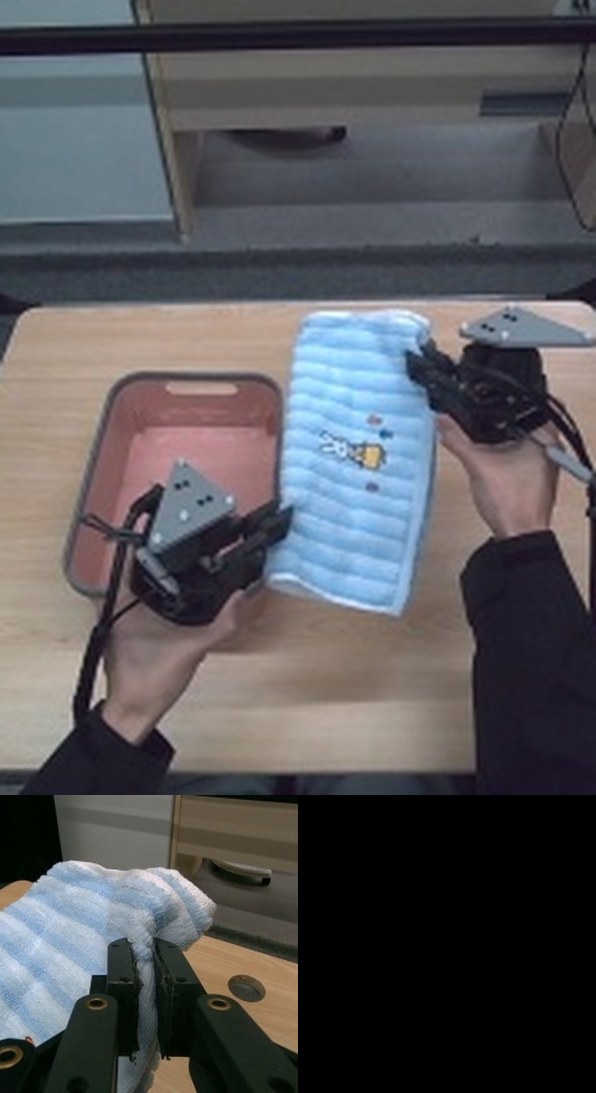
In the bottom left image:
Q: Of the two, the towel at 145,958 and point 145,861, which is closest to the camera?
A: The towel at 145,958
Q: Which has more distance from the camera: point 297,831 or point 175,855?
A: Point 175,855
Q: Depth to point 185,985, please. In centimetres, please.
A: ~7.7 cm
Q: how far apart the towel at 145,958 and point 245,973
In centimetres, please.
A: ~34.9 cm
Q: How far away does point 245,973 sit from the point where this was shot? In centimetres, please.
A: ~41.7 cm
Q: Depth to point 258,1071, please. In centimetres, please.
A: ~5.0 cm
Q: Tell me the distance from the viewpoint to point 239,911. In centimetres, please.
A: ~156.9 cm
Q: Measure how far point 185,985 and point 145,861 are from each other. In centimetres, please.
A: ~148.9 cm
